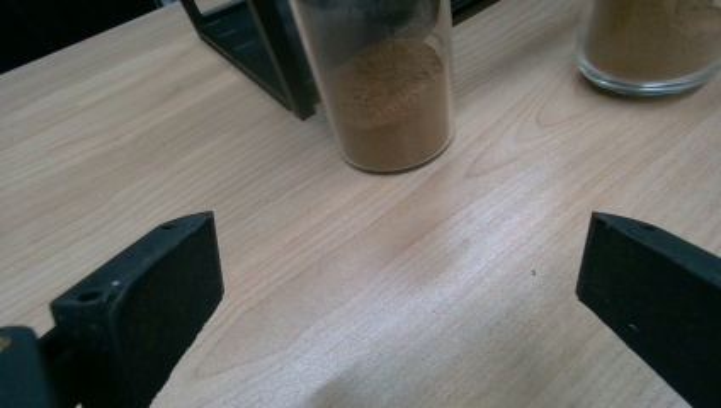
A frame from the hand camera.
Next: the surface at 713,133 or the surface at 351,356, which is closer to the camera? the surface at 351,356
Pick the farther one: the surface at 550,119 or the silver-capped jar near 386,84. the surface at 550,119
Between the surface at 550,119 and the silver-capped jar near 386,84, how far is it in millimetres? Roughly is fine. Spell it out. eighty-five millimetres
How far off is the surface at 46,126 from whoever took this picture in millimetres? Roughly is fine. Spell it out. two hundred sixty-four millimetres
